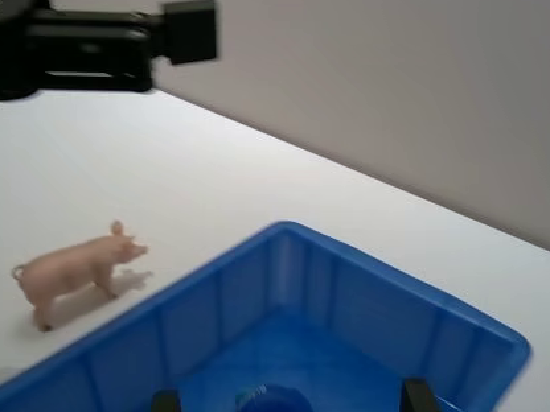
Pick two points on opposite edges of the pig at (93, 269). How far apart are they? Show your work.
True size: about 9.2 cm
Opposite edges: (28, 300), (144, 246)
Size in pixels = sqrt((144 - 28)^2 + (300 - 246)^2) = 128 px
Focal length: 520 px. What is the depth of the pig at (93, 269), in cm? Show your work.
Depth = focal length * true size / size in pixels = 520 * 9.2 / 128 = 37.4 cm
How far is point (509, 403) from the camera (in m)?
0.333
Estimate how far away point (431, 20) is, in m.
0.464
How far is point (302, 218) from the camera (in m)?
0.498
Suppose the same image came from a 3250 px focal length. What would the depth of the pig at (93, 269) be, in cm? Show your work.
Depth = focal length * true size / size in pixels = 3250 * 9.2 / 128 = 233.6 cm
